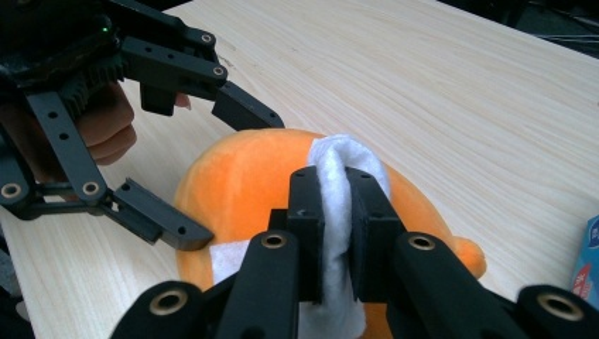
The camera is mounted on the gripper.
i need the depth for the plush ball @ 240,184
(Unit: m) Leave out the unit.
0.106

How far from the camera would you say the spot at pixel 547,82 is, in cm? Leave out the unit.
34.7

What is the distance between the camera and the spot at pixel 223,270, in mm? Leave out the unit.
99

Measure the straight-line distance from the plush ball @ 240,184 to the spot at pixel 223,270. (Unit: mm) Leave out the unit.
29

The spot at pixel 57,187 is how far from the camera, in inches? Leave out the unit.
4.5

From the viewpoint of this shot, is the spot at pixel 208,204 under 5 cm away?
no

